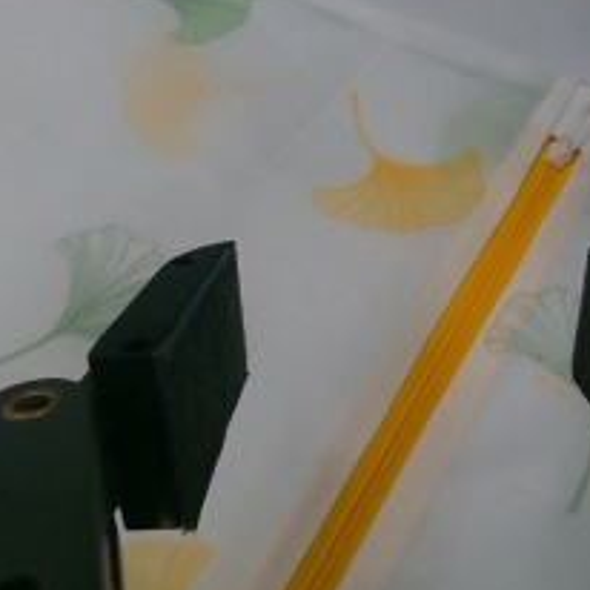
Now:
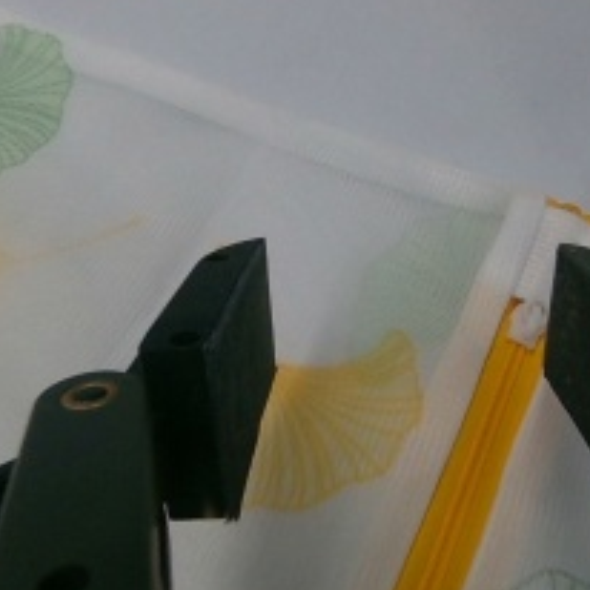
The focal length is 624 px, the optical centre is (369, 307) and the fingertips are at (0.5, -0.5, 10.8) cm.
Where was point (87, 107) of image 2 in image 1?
[266, 7]
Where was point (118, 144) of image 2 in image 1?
[287, 30]
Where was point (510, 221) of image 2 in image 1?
[551, 94]
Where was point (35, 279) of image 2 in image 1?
[233, 101]
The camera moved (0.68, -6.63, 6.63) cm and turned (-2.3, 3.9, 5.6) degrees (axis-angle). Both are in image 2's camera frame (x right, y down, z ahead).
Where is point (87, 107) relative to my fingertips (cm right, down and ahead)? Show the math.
In image 1: (266, 7)
Lens distortion: small
Without the rotation = (266, 7) rotated by (2.3, -3.9, -5.6) degrees = (188, -15)
Disparity in y = -15 - 107 = -122 px
Pixels from centre = -15 - 307 = -322 px
Depth = (focal length * move down - pixels from centre * move ahead) / disparity = (624 * (-6.63) - (-322) * 6.63) / (-122) = (-4137.12 - (-2134.86)) / (-122) = -2002.26 / (-122) = 16.4 cm
Right of the camera = (x - centre x) * depth / focal length = (87 - 369) * 16.4 / 624 = -7.4 cm
Down from the camera = (y - centre y) * depth / focal length = (107 - 307) * 16.4 / 624 = -5.3 cm
Offset = (right, down, depth) - fingertips = (-7.4, -5.3, 16.4) - (0.5, -0.5, 10.8) = (-7.9, -4.8, 5.6) cm
Would the fingertips close on that exact spot? no
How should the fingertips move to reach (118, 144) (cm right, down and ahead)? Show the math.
In image 1: (287, 30)
Lens distortion: small
Without the rotation = (287, 30) rotated by (2.3, -3.9, -5.6) degrees = (213, 7)
Disparity in y = 7 - 144 = -137 px
Pixels from centre = 7 - 307 = -300 px
Depth = (focal length * move down - pixels from centre * move ahead) / disparity = (624 * (-6.63) - (-300) * 6.63) / (-137) = (-4137.12 - (-1989)) / (-137) = -2148.12 / (-137) = 15.7 cm
Right of the camera = (x - centre x) * depth / focal length = (118 - 369) * 15.7 / 624 = -6.3 cm
Down from the camera = (y - centre y) * depth / focal length = (144 - 307) * 15.7 / 624 = -4.1 cm
Offset = (right, down, depth) - fingertips = (-6.3, -4.1, 15.7) - (0.5, -0.5, 10.8) = (-6.8, -3.6, 4.9) cm
Would the fingertips close on that exact spot? no
